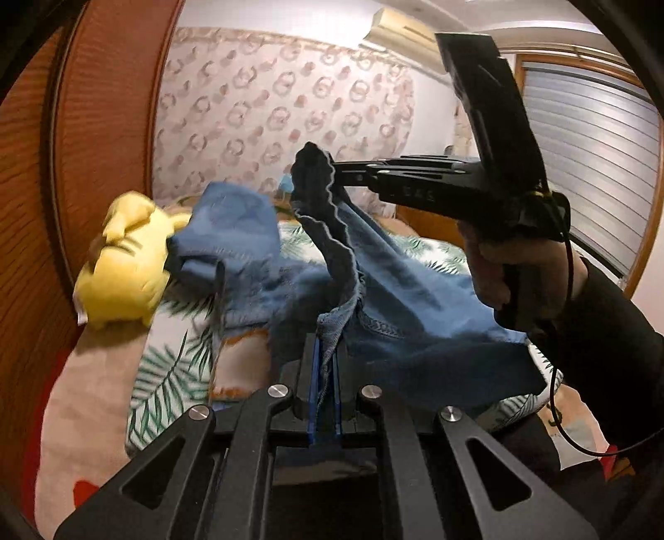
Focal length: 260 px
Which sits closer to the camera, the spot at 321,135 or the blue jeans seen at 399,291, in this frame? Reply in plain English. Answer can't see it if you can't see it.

Should be the blue jeans seen at 399,291.

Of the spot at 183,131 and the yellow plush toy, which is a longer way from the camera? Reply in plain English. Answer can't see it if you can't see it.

The spot at 183,131 sits farther back.

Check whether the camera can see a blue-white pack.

No

